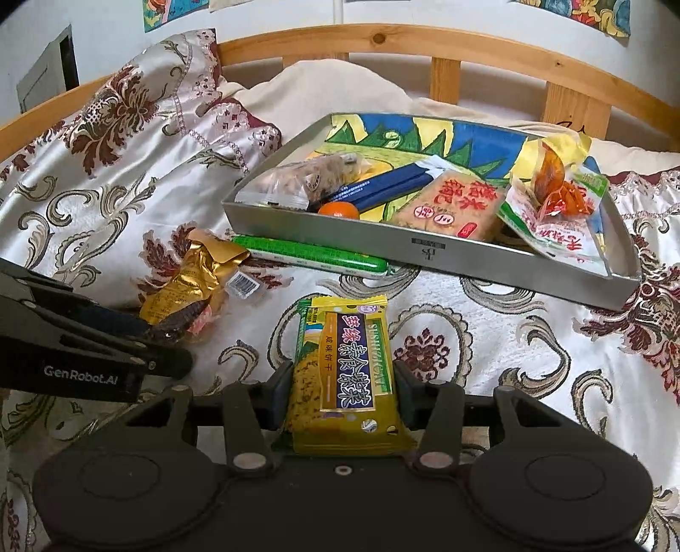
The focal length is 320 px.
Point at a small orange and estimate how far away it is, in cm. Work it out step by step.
Location: (343, 209)
Edge pixels: (321, 206), (358, 211)
Apparent span = √((358 − 321)² + (211 − 206)²) = 37 px
True span ≈ 2.9 cm
Distance from the camera = focal length × true span ÷ apparent span = 320 × 2.9 ÷ 37 = 25.1 cm
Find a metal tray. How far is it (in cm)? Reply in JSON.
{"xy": [466, 257], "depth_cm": 20.5}
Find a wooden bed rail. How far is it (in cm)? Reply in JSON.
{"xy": [582, 94], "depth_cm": 31.1}
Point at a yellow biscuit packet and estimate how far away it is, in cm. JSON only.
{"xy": [343, 393], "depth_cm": 12.4}
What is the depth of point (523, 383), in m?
0.148
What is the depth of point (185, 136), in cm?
32.8
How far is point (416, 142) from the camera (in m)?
0.366
